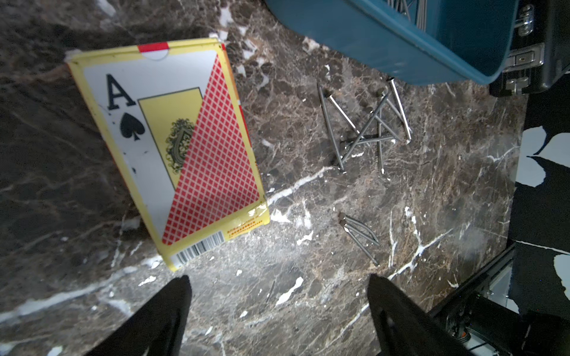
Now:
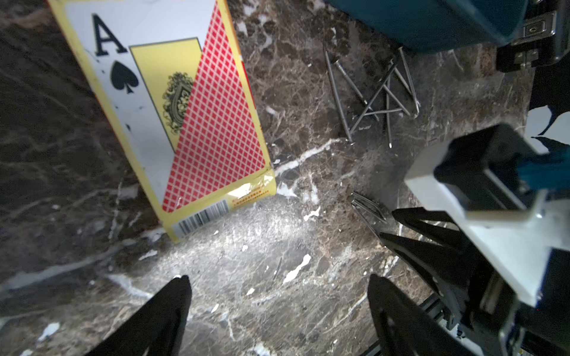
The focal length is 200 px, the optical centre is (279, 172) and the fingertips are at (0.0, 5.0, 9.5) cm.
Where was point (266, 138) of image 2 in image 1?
[261, 170]
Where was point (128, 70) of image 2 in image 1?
[136, 119]
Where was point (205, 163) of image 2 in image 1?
[203, 198]
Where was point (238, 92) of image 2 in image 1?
[235, 132]
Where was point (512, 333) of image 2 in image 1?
out of view
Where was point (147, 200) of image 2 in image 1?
[148, 233]
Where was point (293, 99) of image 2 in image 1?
[288, 132]
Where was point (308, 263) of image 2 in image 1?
[301, 285]
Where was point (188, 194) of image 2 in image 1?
[187, 227]
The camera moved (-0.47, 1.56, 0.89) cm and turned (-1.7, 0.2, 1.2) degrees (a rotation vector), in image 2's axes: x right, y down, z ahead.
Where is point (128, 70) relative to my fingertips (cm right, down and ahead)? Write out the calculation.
Same point in image 1: (136, 119)
Lens distortion: small
Corrected for the turn = (136, 119) rotated by (1.7, -0.2, -1.2) degrees = (133, 116)
Parallax in y = 116 - 70 = 46 px
Pixels from centre = 116 - 172 = -56 px
Depth = (focal length * move down - pixels from centre * move ahead) / parallax = (200 * 1.56 - (-56) * 0.89) / 46 = (312 - (-49.84)) / 46 = 361.84 / 46 = 7.9 cm
Right of the camera: about -5.9 cm
Down from the camera: about -3.8 cm
Offset = (right, down, depth) - fingertips = (-5.9, -3.8, 7.9) - (0.0, 5.0, 9.5) = (-5.9, -8.8, -1.6) cm
Between the fingers? no
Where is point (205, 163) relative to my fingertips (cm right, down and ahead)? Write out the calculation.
Same point in image 1: (203, 198)
Lens distortion: small, but non-square pixels can throw off triangulation
Estimated depth: about 10.3 cm
Right of the camera = (x - centre x) * depth / focal length = (205 - 279) * 10.3 / 200 = -3.8 cm
Down from the camera = (y - centre y) * depth / focal length = (163 - 172) * 10.3 / 200 = -0.5 cm
Offset = (right, down, depth) - fingertips = (-3.8, -0.5, 10.3) - (0.0, 5.0, 9.5) = (-3.8, -5.5, 0.8) cm
Between the fingers? no
